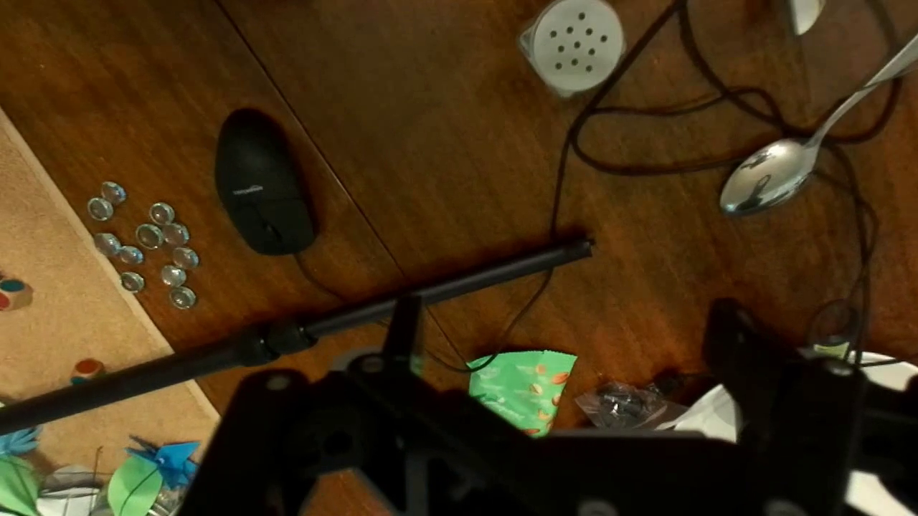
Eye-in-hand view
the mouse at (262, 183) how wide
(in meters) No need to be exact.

0.06 m or so.

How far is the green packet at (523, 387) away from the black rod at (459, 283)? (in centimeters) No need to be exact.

I'd say 11 cm.

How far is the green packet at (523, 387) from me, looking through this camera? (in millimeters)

426 mm or so.

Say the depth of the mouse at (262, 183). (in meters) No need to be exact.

About 0.36 m.

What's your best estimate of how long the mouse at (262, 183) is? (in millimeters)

I make the mouse at (262, 183) about 105 mm.

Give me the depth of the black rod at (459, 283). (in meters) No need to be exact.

Depth: 0.38 m.

